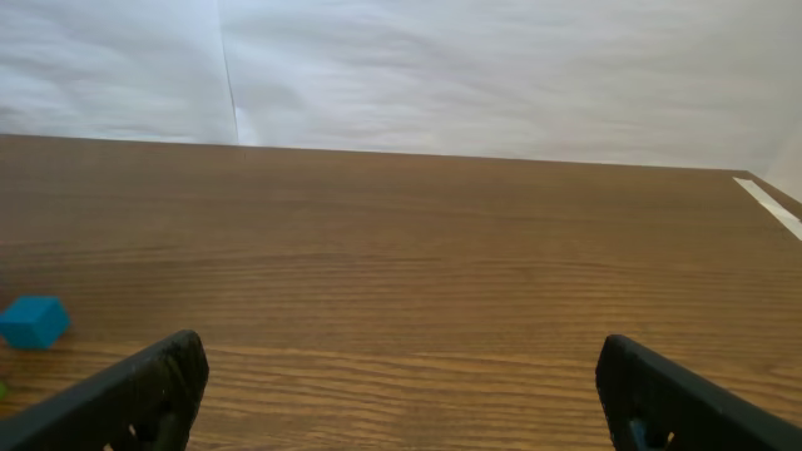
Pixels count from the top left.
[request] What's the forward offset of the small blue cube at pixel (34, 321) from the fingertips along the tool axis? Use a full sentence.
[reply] Counting only the direction the gripper points, the small blue cube at pixel (34, 321) is ahead of the jaw tips by 14.5 cm.
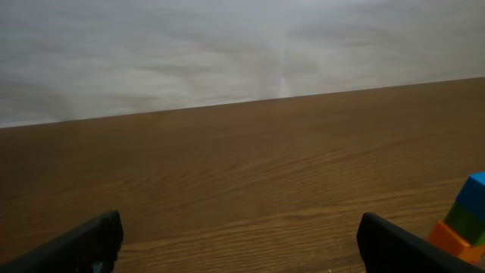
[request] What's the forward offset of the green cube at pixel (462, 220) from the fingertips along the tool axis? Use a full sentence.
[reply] Counting only the direction the gripper points, the green cube at pixel (462, 220) is ahead of the jaw tips by 10.0 cm.
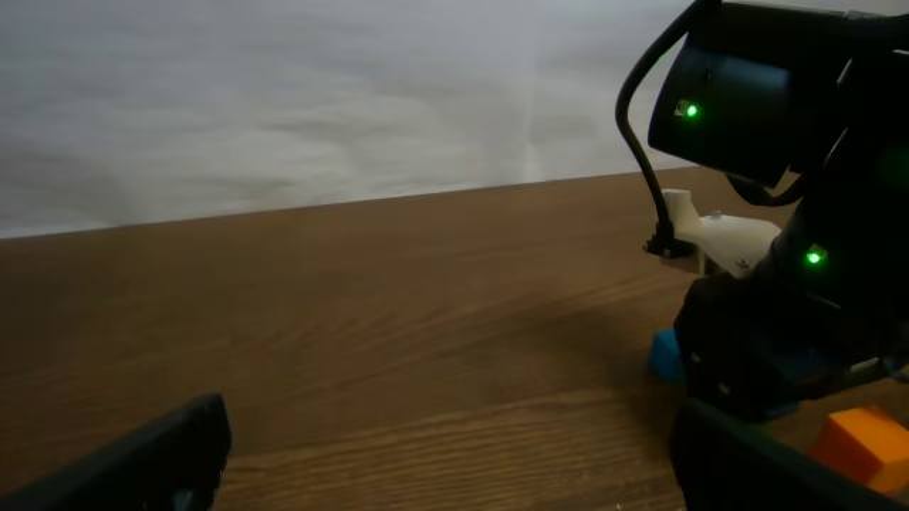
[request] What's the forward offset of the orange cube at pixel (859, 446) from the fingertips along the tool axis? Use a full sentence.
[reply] Counting only the direction the gripper points, the orange cube at pixel (859, 446) is ahead of the jaw tips by 9.6 cm.
